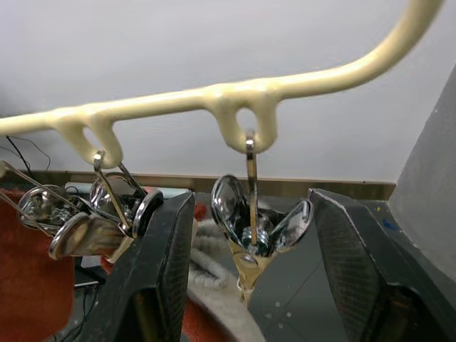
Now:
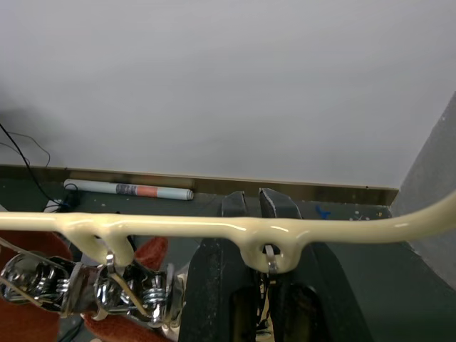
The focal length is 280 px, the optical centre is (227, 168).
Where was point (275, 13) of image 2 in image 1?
[266, 11]
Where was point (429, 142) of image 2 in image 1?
[424, 135]
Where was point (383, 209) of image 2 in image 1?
[381, 203]
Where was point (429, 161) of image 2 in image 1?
[425, 154]
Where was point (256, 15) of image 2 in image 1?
[248, 14]
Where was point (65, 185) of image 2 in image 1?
[66, 188]
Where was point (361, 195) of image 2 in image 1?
[359, 190]
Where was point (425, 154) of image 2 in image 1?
[420, 148]
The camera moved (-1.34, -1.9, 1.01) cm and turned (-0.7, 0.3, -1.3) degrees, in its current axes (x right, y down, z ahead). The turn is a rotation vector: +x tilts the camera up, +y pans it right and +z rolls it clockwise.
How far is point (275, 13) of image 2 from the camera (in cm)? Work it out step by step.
Same point in image 1: (266, 11)
Lens distortion: small
Without the rotation = (266, 11) rotated by (0.7, -0.3, 1.3) degrees = (268, 8)
Parallax in x = 268 - 275 = -7 px, too small to triangulate
Depth by eye ~ 66.6 cm
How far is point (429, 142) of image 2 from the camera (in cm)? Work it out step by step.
Same point in image 1: (424, 135)
Lens distortion: small
Without the rotation = (424, 135) rotated by (0.7, -0.3, 1.3) degrees = (423, 136)
Parallax in x = 423 - 429 = -6 px, too small to triangulate
Depth by eye ~ 81.5 cm
